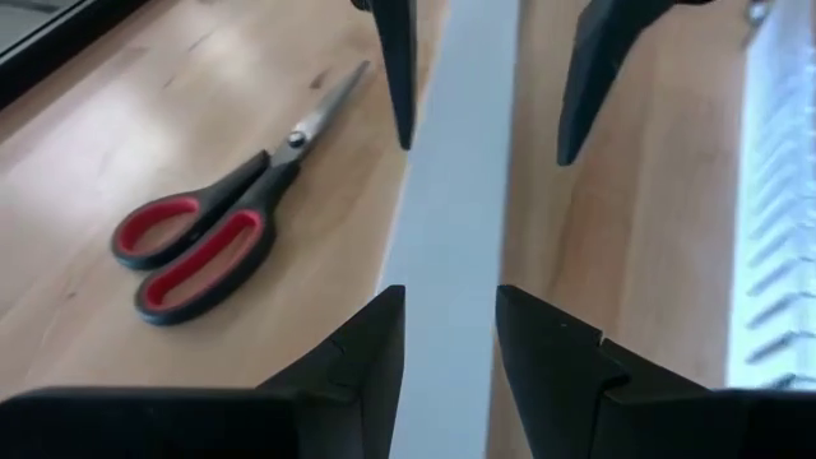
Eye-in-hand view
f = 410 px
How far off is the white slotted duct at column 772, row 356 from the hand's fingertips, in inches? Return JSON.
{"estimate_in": 4.8}
